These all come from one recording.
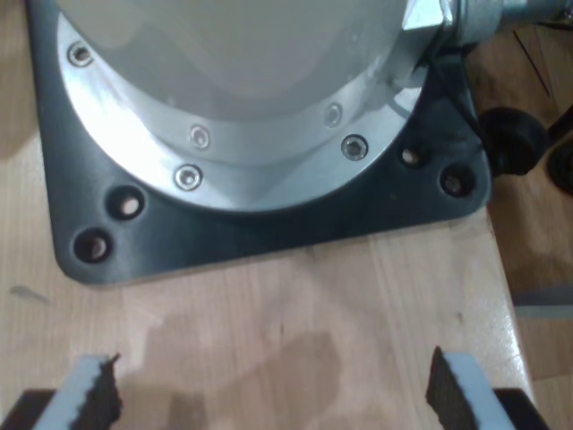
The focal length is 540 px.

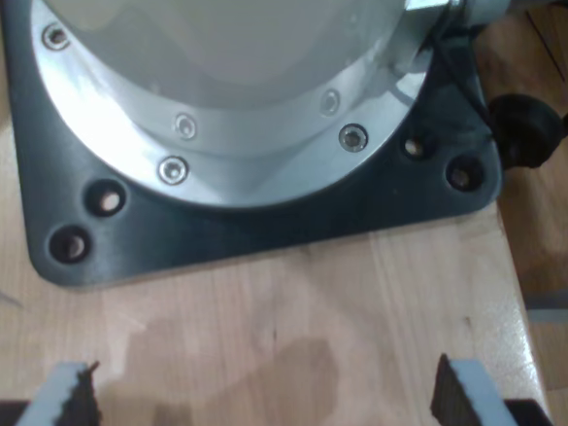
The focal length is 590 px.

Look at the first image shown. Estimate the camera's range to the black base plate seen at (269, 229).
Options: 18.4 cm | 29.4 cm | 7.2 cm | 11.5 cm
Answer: 18.4 cm
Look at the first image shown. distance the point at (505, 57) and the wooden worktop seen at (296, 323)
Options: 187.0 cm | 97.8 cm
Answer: 97.8 cm
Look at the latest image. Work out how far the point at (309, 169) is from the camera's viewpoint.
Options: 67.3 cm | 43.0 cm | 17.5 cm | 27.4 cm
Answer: 17.5 cm
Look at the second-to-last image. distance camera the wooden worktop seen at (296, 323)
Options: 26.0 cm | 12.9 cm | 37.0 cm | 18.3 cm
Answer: 18.3 cm
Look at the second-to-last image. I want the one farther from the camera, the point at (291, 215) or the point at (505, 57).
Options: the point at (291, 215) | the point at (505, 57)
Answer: the point at (505, 57)
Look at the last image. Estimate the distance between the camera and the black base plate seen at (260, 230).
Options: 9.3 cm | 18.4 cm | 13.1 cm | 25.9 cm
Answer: 18.4 cm
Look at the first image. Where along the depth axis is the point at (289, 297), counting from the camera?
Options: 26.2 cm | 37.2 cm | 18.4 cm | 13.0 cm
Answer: 18.4 cm
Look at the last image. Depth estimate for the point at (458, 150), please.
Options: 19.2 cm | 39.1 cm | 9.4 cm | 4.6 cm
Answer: 19.2 cm
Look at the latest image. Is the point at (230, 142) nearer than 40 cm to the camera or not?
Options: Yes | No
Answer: Yes
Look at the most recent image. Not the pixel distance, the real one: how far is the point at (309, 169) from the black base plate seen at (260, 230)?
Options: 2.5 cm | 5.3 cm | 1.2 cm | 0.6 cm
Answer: 2.5 cm
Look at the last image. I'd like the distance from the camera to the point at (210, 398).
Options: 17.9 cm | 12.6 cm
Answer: 17.9 cm
